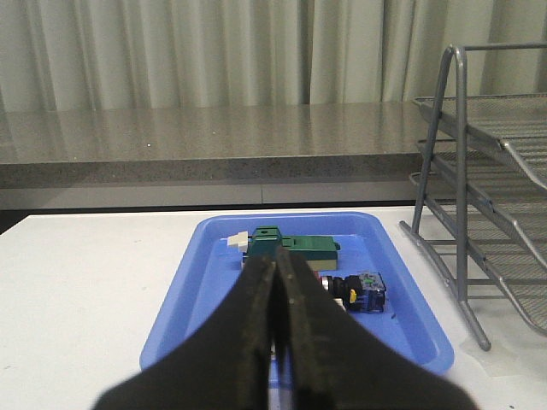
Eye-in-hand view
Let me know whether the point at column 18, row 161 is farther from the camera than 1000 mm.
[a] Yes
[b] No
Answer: b
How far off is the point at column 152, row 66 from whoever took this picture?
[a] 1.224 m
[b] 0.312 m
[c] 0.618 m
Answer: a
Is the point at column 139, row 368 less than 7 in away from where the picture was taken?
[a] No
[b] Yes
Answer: a
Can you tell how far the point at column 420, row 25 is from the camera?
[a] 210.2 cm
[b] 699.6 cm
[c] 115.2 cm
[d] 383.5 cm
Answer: c
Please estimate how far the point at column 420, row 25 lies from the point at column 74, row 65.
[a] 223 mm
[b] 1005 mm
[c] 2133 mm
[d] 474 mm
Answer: b
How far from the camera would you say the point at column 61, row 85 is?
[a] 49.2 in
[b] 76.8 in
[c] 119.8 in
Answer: a
